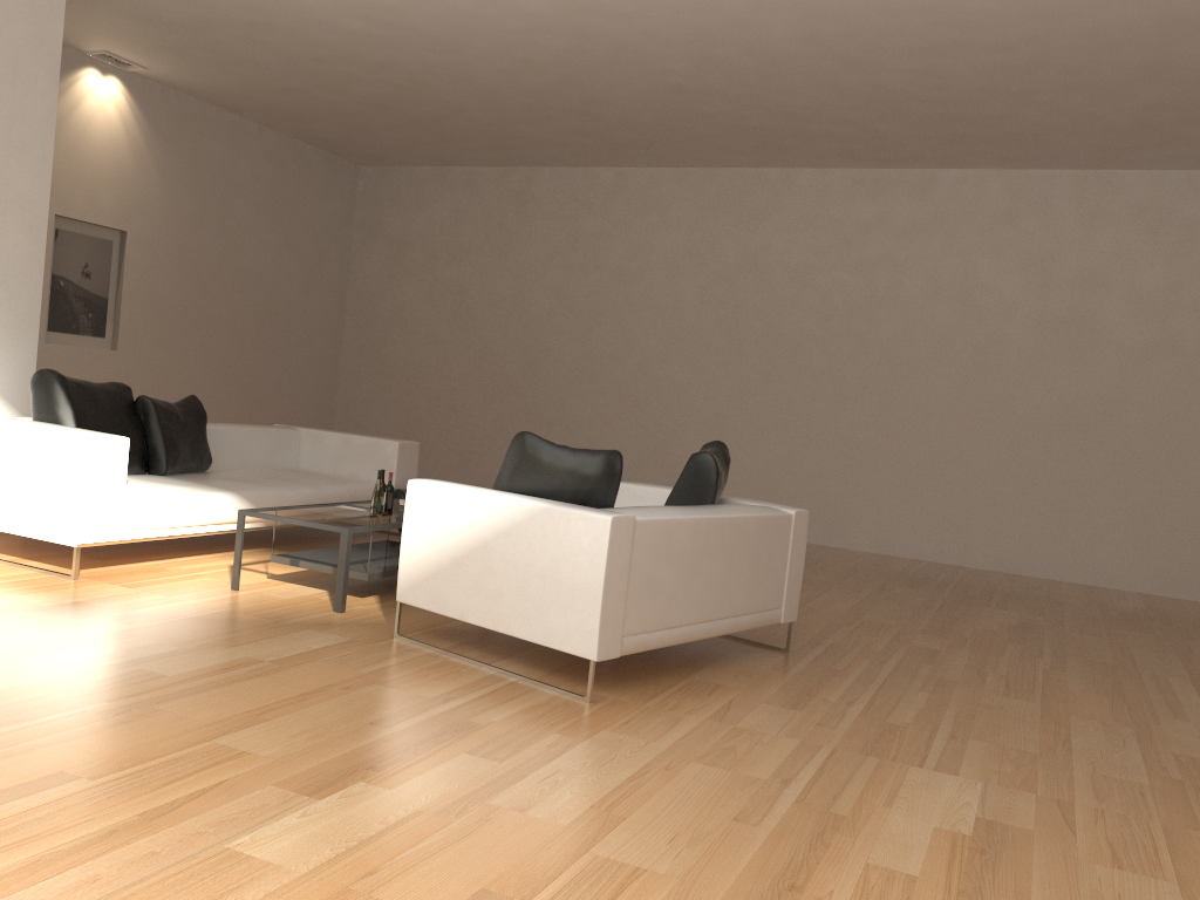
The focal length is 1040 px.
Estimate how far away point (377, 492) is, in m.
5.742
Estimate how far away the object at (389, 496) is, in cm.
588.2
